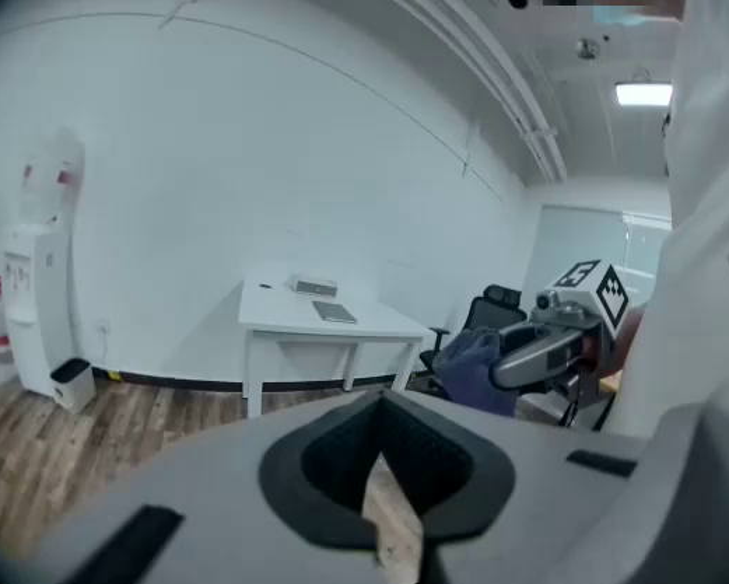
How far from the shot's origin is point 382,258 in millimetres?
1247

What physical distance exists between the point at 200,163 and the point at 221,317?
2.314ft

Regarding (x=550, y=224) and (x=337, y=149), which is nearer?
(x=337, y=149)

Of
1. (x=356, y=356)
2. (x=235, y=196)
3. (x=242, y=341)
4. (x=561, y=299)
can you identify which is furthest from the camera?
(x=356, y=356)

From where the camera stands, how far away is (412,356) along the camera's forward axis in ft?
3.107

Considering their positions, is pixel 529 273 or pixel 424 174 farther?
pixel 529 273

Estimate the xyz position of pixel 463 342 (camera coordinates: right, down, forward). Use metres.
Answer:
(0.093, 0.048, 0.183)

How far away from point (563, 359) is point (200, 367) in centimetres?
134.0

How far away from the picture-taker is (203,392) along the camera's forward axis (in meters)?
0.968

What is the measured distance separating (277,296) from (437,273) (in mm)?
1111

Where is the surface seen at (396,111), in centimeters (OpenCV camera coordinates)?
(17.7, -106.7, 100.5)

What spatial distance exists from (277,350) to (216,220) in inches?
29.18

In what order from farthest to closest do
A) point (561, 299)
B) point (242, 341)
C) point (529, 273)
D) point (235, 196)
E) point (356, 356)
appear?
point (529, 273)
point (356, 356)
point (242, 341)
point (235, 196)
point (561, 299)

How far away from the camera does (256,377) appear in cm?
66.7

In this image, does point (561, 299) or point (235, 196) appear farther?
point (235, 196)

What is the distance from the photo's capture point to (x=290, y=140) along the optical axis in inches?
32.93

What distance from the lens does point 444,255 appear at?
1478 millimetres

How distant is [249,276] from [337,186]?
621 millimetres

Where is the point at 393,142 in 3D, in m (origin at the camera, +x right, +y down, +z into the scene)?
(0.162, -0.871, 1.062)

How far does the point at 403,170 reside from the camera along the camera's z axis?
1.142 metres

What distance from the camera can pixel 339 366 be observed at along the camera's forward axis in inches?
53.64

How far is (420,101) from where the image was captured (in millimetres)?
1044

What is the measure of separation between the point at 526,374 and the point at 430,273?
1.368 m
